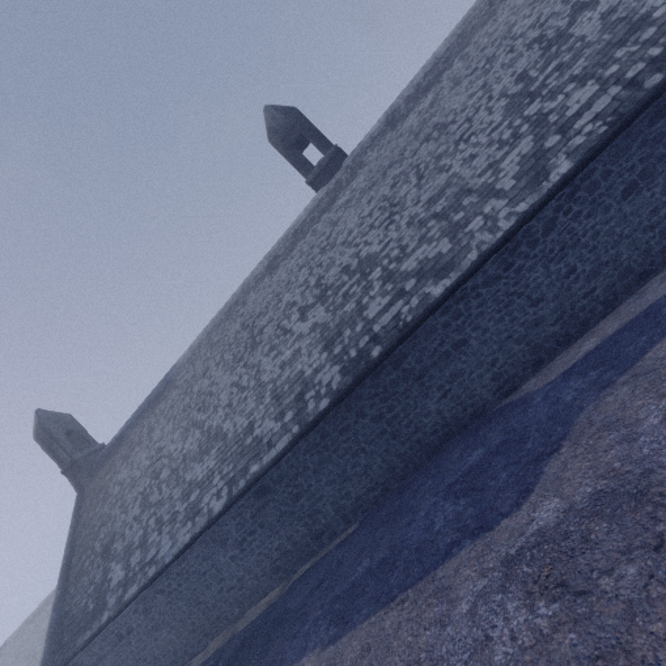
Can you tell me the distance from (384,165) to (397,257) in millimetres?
4828

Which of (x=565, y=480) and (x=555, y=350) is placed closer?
(x=565, y=480)

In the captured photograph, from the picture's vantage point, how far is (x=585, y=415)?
644 cm

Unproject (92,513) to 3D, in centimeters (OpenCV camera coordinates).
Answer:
(-1094, 826, 1911)

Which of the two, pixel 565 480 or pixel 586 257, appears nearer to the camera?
pixel 565 480

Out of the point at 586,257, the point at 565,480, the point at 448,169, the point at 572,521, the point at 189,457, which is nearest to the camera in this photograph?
the point at 572,521

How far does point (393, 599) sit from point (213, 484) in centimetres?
819

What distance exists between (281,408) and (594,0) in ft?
43.8

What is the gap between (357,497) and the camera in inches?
445

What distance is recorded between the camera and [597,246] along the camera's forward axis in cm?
900

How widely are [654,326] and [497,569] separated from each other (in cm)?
502

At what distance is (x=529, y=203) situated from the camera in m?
9.18

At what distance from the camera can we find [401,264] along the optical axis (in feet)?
37.5

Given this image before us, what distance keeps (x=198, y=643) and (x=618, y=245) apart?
16753mm

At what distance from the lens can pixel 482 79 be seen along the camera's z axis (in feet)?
41.8

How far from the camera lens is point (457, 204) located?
10940 mm

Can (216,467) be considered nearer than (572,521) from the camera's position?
No

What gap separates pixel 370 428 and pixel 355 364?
5.75ft

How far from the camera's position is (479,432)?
31.2 feet

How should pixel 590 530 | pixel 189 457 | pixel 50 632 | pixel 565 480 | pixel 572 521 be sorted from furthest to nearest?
pixel 50 632, pixel 189 457, pixel 565 480, pixel 572 521, pixel 590 530

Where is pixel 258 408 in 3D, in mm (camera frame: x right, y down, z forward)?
(-2340, 2422, 13243)

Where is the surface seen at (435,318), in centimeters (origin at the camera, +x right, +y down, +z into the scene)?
(250, -34, 1012)

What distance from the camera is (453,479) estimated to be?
8.50m
